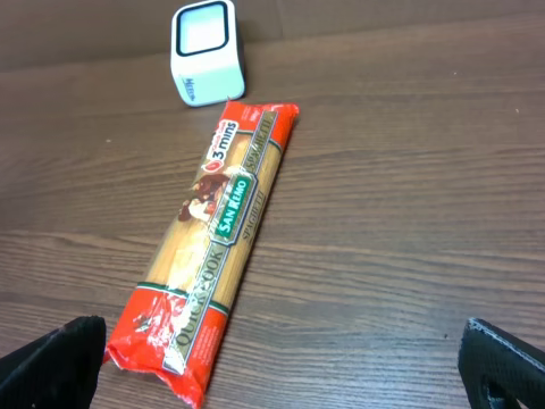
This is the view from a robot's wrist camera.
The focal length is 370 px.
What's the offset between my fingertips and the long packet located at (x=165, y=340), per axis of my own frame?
Go 83 mm to the left, 128 mm down and 126 mm forward.

